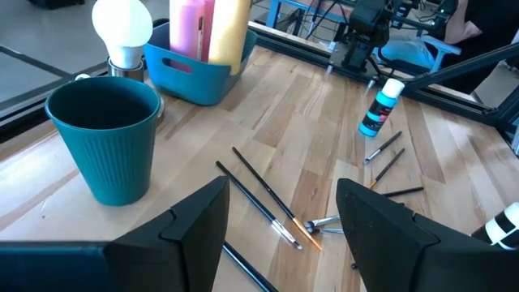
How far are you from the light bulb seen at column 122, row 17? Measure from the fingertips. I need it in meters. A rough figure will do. 0.27m
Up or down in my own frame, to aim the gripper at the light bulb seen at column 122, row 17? up
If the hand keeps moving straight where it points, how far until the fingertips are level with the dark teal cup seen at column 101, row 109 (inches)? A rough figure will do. 6in
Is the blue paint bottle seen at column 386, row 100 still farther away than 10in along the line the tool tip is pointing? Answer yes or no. yes
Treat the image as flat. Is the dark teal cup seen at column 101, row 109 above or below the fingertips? above
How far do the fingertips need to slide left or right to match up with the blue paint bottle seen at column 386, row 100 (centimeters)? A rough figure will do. right by 19cm
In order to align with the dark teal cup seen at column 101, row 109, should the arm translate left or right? left
